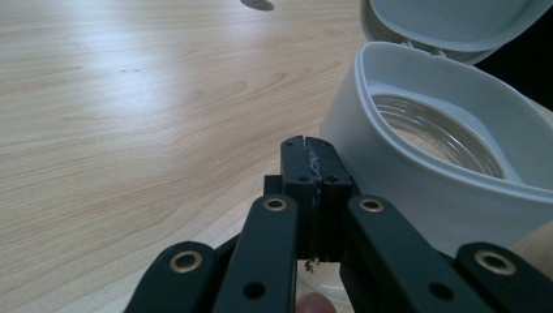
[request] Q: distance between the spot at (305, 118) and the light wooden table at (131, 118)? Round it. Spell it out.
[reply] fourteen centimetres
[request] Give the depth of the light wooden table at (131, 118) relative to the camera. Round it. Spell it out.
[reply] twenty centimetres
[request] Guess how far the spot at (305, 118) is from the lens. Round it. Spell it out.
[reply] twenty-four centimetres
